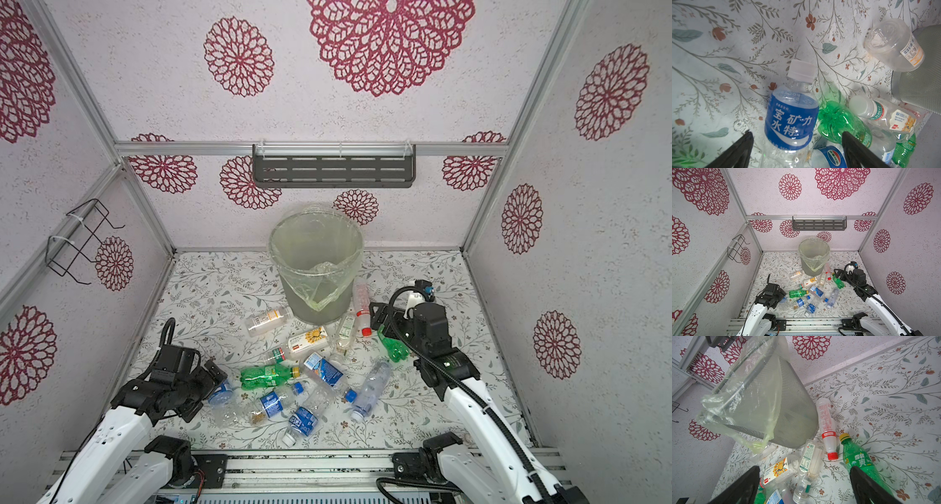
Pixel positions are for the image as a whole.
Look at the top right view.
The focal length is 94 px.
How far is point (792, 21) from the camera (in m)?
0.128
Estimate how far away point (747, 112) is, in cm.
13.2
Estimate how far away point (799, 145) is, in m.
0.100
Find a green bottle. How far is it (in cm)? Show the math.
Position in the image: (836, 122)
Endpoints: (831, 141), (850, 111)
Span in the image = √((850 − 831)² + (141 − 111)²) = 36 px
True span ≈ 5.6 cm
Depth = focal length × true span / span in the image = 94 × 5.6 / 36 = 14.6 cm
